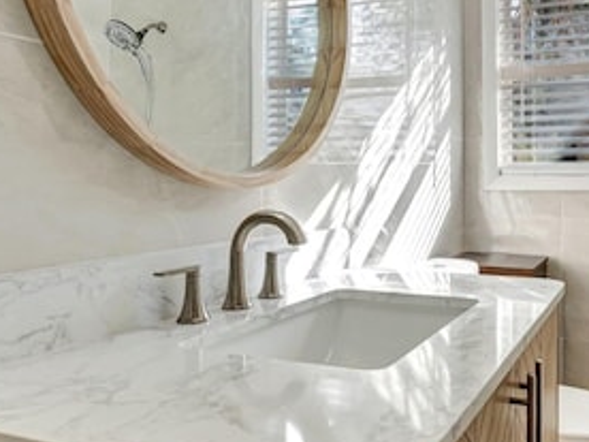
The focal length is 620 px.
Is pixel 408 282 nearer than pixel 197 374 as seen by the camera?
No

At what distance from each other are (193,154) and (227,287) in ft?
0.81

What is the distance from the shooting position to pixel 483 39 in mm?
2324

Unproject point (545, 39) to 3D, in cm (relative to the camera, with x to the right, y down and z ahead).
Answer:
(96, -70, 221)

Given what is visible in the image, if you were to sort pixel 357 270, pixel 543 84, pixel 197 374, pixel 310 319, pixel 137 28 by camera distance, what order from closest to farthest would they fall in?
pixel 197 374, pixel 137 28, pixel 310 319, pixel 357 270, pixel 543 84

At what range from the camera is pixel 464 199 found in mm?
2413

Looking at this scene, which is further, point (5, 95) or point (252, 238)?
point (252, 238)

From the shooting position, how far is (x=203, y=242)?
1186 millimetres

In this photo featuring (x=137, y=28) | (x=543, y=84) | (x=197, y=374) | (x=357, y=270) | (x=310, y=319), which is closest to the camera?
(x=197, y=374)

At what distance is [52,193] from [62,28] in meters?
0.22

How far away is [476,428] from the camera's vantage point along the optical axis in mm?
717

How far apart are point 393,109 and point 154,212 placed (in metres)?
0.91

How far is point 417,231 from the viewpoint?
6.49 ft

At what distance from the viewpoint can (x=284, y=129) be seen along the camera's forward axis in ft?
4.44

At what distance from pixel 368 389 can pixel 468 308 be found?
47 cm

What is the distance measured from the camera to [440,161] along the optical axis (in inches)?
84.6

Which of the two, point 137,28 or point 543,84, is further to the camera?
point 543,84

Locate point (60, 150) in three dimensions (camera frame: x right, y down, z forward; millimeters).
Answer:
(-303, -100, 947)

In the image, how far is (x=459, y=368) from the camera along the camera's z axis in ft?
2.47

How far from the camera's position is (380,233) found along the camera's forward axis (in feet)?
5.72

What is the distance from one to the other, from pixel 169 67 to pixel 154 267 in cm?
32

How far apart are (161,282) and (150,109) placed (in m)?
0.28

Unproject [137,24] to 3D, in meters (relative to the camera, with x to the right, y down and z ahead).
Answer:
(-0.23, -0.30, 1.02)
